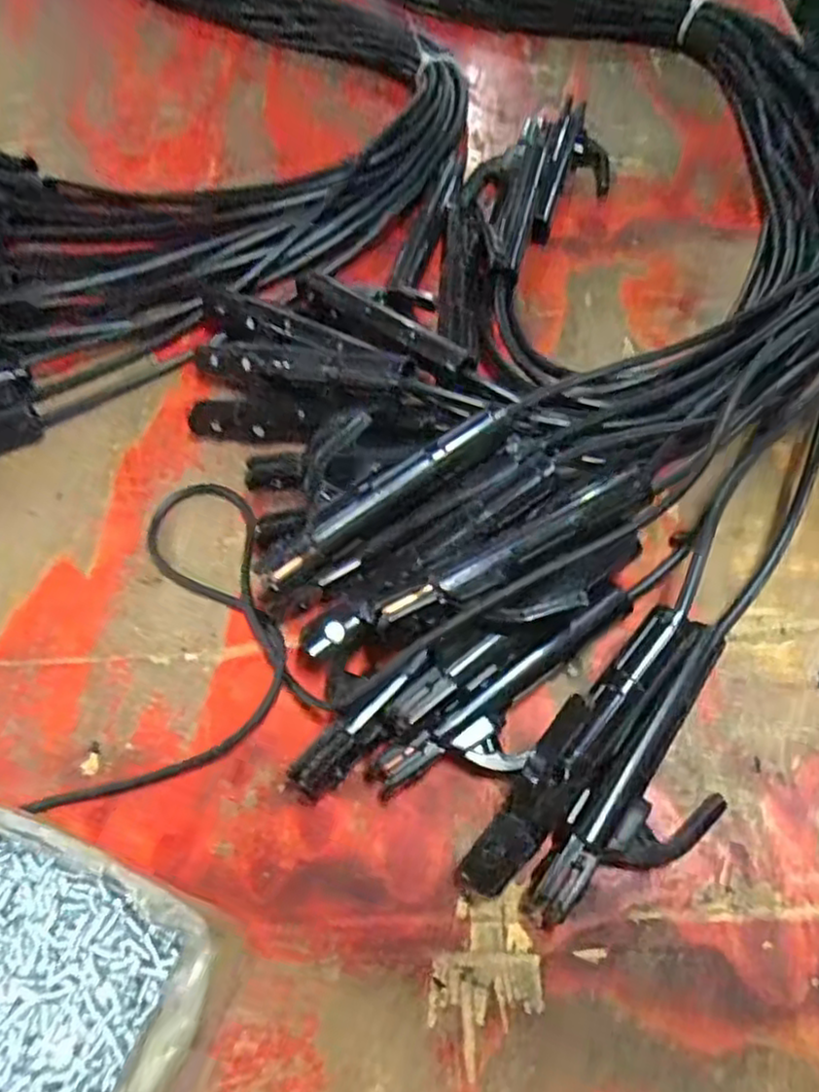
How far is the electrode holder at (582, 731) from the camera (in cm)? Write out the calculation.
Edges: (666, 607), (475, 895)
True span: about 20.1 cm
Span in the image = sqrt((666 - 475)^2 + (895 - 607)^2) = 346 px
Focal length: about 710 px
Depth = focal length * true span / span in the image = 710 * 20.1 / 346 = 41.2 cm
